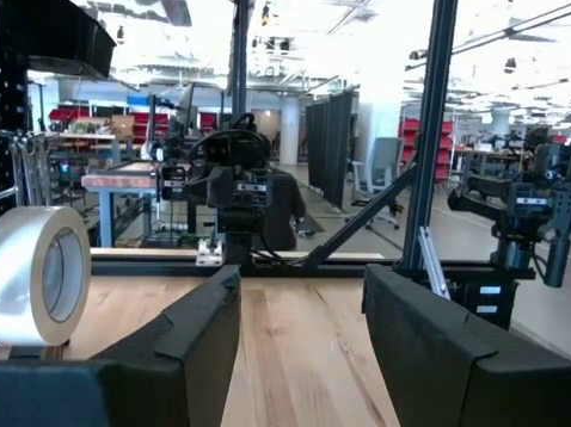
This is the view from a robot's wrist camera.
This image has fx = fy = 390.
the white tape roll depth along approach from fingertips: 15cm.
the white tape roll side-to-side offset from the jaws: Left: 18cm.
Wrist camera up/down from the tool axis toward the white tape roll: Down.
